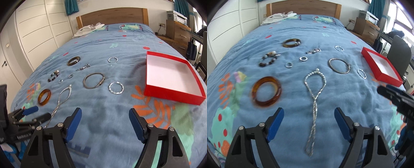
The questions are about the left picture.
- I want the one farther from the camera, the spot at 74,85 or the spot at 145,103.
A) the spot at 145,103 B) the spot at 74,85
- B
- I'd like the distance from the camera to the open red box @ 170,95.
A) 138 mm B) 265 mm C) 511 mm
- A
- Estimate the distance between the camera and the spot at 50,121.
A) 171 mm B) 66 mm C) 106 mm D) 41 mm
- A
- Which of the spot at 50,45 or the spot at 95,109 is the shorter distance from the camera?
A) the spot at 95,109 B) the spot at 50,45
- A
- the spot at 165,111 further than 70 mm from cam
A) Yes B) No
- A
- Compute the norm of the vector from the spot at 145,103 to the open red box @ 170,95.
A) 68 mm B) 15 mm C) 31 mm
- A
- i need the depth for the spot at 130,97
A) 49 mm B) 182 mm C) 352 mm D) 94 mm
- B
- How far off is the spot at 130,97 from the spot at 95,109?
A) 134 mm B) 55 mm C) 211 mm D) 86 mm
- D
